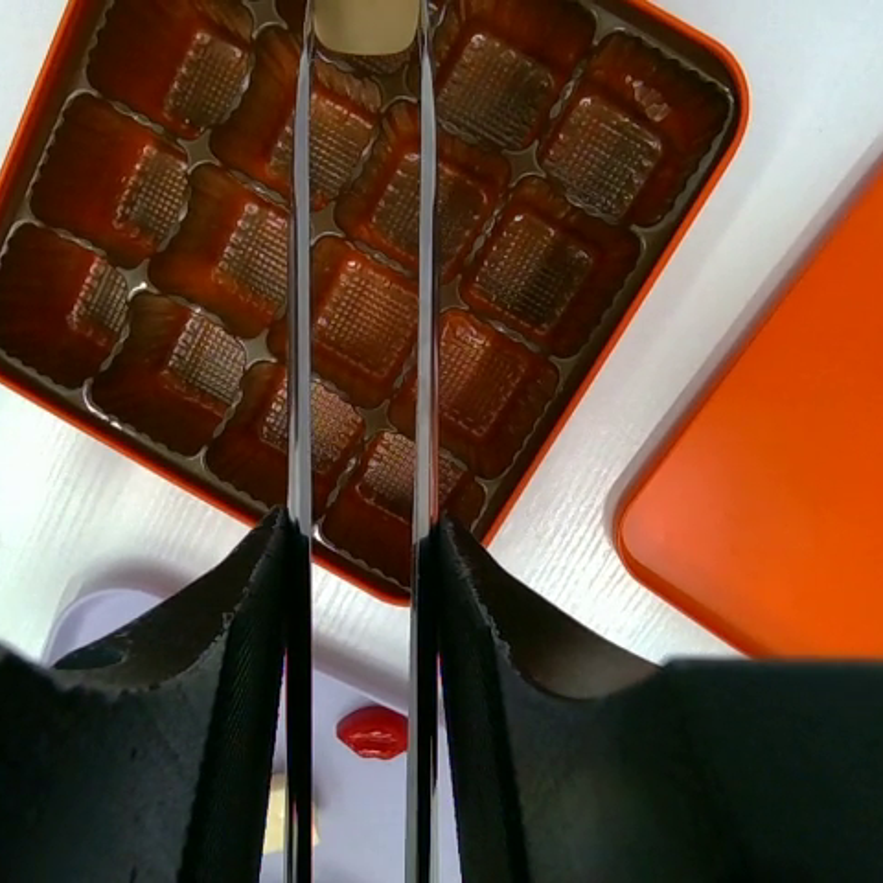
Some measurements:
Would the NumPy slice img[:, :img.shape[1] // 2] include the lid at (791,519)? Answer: no
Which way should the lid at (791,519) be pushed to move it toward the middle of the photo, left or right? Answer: left
